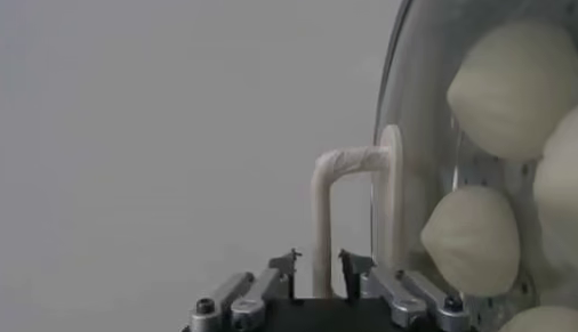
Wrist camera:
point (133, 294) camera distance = 483 mm
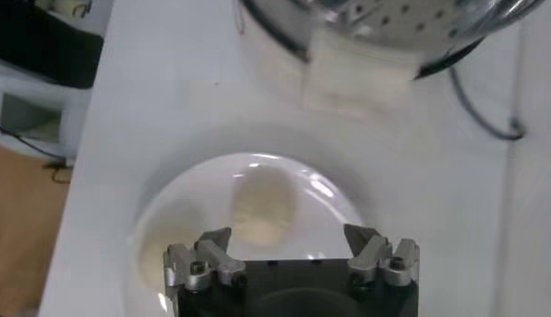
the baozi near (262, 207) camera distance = 395 mm
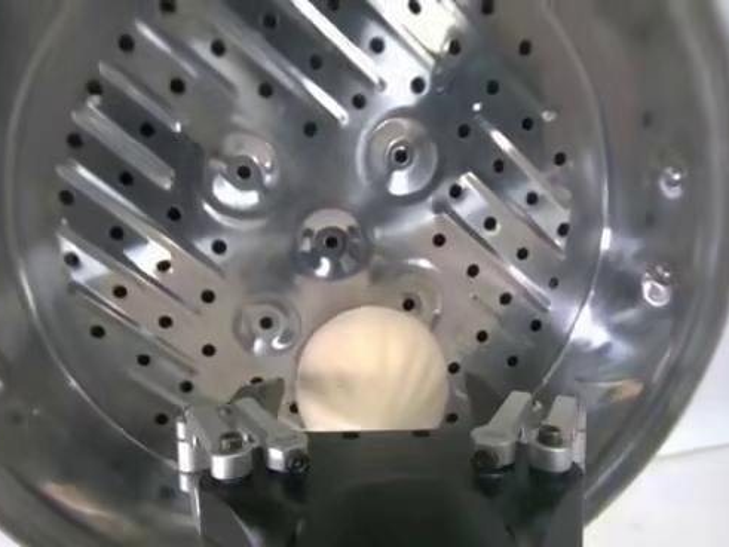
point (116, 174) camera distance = 218 mm
